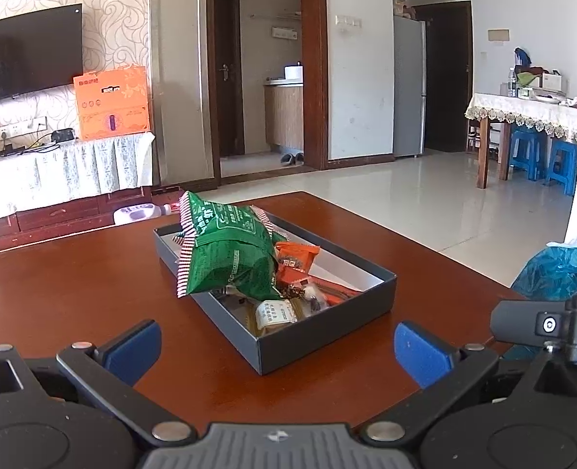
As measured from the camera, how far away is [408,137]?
363.9 centimetres

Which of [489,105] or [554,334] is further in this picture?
[489,105]

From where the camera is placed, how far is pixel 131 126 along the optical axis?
71.70 inches

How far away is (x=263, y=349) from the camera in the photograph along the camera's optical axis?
0.297 metres

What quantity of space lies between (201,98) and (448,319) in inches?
93.58

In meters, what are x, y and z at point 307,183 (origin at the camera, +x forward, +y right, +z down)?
(2.709, 0.142, -0.383)

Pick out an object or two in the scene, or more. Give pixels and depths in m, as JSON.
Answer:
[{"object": "table", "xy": [37, 303], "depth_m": 0.391}, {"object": "box", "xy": [328, 337], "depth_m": 0.345}, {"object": "green bag", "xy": [227, 250], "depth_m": 0.326}]

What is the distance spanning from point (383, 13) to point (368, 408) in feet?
11.820

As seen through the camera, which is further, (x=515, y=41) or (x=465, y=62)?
(x=465, y=62)

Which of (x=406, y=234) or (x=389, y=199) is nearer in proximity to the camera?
(x=406, y=234)

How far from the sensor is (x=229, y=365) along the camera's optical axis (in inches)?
12.61

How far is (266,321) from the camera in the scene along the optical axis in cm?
33.9

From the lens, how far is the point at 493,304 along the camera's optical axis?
0.400 metres

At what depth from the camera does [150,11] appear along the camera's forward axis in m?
1.970

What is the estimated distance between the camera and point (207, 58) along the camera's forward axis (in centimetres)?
226.6

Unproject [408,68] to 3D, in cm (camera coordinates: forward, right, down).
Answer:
(334.6, 124.5, -172.5)

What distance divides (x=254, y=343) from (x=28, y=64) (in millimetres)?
2383

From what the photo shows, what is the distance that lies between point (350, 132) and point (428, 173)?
804 mm
